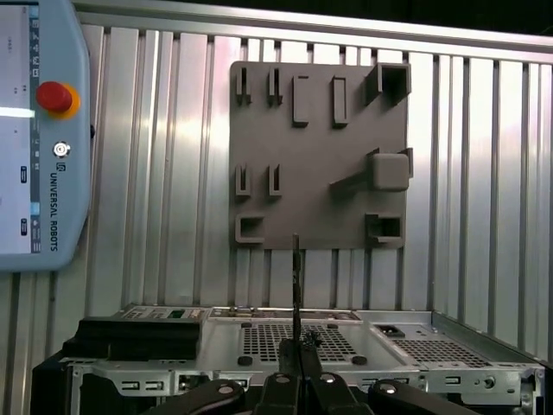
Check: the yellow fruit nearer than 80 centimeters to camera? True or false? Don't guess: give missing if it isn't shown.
missing
I'd like the distance from the camera to the spot at 484,259. [centimetres]
41.5 centimeters
Give me the depth of the pale teach pendant. [centimetres]
Don't guess: give missing if it isn't shown.
34.4 centimeters
